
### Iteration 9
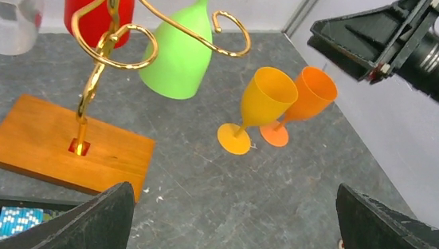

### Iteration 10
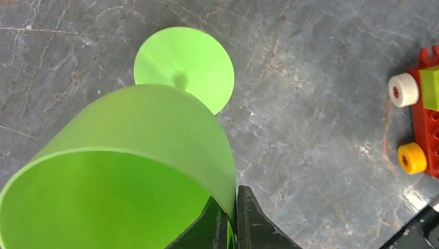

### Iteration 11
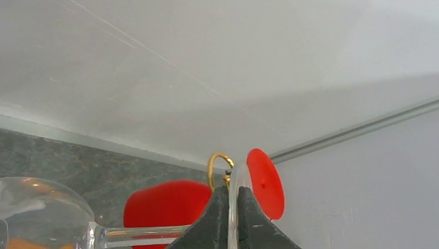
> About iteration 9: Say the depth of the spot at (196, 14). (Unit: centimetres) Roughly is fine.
41
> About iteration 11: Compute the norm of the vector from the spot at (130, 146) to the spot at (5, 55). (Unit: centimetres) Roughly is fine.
34
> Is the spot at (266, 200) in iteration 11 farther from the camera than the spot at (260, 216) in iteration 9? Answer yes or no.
No
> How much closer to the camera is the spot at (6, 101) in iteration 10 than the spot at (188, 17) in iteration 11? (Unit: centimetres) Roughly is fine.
13
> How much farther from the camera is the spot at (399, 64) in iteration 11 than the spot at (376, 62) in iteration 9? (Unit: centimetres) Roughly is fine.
32
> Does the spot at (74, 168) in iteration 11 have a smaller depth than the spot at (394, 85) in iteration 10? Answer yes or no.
No
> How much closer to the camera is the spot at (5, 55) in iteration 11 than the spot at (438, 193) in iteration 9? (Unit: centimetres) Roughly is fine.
37
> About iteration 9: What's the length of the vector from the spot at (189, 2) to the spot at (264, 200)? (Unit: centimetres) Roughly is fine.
48
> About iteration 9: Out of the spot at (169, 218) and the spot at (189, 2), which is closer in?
spot at (169, 218)
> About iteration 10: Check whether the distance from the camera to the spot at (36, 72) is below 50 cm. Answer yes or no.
Yes
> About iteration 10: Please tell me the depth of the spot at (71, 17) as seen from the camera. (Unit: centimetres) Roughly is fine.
28
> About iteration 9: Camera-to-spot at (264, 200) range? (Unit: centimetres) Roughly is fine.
64
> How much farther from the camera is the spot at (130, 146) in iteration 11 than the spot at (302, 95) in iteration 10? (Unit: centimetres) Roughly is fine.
43
